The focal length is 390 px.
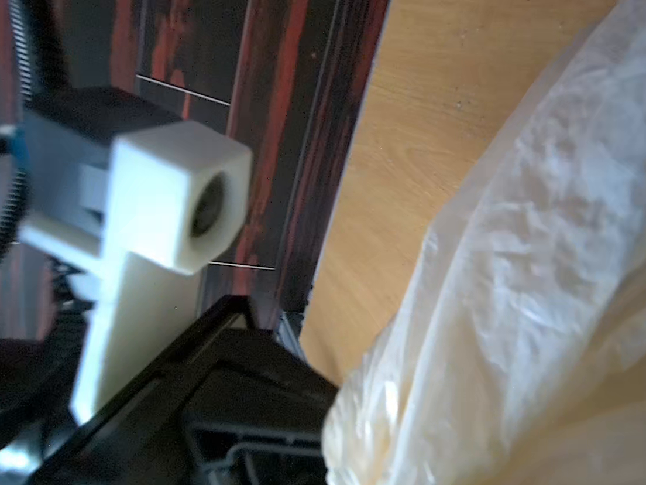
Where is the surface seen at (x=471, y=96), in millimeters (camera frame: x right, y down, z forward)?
(137, -122, 356)

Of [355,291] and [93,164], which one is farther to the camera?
[355,291]

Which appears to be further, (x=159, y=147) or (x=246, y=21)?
(x=246, y=21)

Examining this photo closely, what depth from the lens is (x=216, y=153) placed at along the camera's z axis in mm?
107

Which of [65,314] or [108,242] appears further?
[65,314]

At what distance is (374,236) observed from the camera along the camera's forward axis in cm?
48.0

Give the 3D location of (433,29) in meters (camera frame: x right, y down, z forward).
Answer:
(0.119, -0.207, 0.426)

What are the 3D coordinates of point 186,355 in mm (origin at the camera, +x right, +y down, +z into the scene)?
(-44, 36, 134)

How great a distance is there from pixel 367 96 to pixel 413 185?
6.83 inches

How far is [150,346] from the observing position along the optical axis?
0.13 metres

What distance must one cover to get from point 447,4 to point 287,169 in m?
0.33

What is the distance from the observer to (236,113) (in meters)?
0.60

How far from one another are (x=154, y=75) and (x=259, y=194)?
0.20 metres

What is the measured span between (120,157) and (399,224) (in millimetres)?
359

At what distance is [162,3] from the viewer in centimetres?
52.7

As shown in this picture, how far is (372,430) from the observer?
0.09m

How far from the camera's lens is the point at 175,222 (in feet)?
0.33

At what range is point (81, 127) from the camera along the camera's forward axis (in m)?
0.10

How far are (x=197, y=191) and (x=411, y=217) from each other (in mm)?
341

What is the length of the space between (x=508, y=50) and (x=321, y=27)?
0.34 metres

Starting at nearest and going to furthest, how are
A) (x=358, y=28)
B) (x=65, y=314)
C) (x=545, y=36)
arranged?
(x=65, y=314)
(x=545, y=36)
(x=358, y=28)

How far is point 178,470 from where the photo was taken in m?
0.12

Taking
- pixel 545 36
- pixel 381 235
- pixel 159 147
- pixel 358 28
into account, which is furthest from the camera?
pixel 358 28
